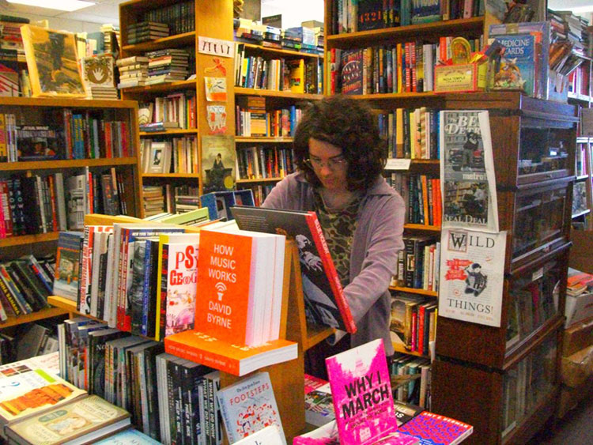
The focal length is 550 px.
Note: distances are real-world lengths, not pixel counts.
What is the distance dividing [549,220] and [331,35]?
167cm

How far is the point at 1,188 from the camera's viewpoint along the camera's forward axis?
252cm

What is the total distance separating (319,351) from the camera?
1.83 meters

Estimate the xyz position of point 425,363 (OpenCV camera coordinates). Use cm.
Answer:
(74, 81, 313)

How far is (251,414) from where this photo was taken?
117cm

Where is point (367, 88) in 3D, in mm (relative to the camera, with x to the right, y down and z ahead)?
(427, -811, 3297)

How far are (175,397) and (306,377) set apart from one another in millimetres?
503

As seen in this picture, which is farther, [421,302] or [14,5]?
[14,5]

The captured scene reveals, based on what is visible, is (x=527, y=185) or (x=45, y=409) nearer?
(x=45, y=409)

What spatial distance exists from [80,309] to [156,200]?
2.99 m

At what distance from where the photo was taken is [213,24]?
3.99 meters

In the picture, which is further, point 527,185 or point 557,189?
point 557,189

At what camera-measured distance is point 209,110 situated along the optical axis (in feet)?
13.0

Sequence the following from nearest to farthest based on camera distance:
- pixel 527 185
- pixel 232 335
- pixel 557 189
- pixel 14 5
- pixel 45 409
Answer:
pixel 232 335
pixel 45 409
pixel 527 185
pixel 557 189
pixel 14 5

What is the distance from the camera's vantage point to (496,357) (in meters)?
2.25

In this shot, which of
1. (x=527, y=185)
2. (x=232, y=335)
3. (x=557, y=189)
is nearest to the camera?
(x=232, y=335)

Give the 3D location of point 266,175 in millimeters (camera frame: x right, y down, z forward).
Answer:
(-254, -406, 4676)

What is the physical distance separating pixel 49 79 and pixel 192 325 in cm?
189

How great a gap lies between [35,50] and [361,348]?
7.46 feet

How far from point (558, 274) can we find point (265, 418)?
2.20m

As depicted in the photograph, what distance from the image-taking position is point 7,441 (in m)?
1.43

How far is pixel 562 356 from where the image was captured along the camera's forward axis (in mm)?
3016

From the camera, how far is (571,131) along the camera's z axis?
9.05 ft
